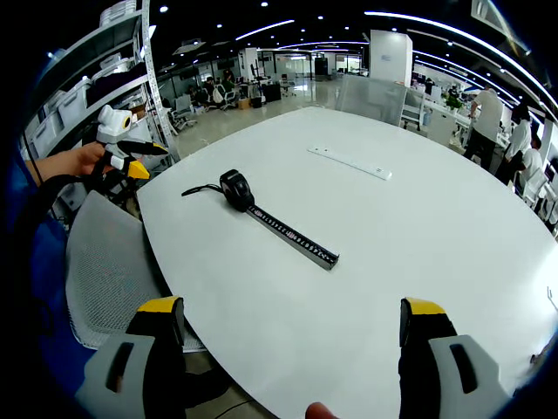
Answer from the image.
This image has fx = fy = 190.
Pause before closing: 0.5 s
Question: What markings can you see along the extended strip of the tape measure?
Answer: It has light numbers and graduation marks on a dark background.

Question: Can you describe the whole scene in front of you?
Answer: A white table holds a black tape measure with its blade partly pulled out, and a flat, pale strip lies farther back. Gripper fingers with yellow tips show at the bottom, and a hand on the left holds a white, black and yellow device near a metal shelf. Behind the table is a large office with people, chairs and long ceiling lights.

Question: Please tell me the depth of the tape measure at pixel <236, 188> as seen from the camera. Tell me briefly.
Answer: Roughly 39.2 centimetres from the viewpoint.

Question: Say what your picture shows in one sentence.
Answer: A partly extended black tape measure and a pale flat strip lie on a white table in a busy office, with gripper fingers in the foreground.

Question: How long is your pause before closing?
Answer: The pause before closing is 0.5 s.

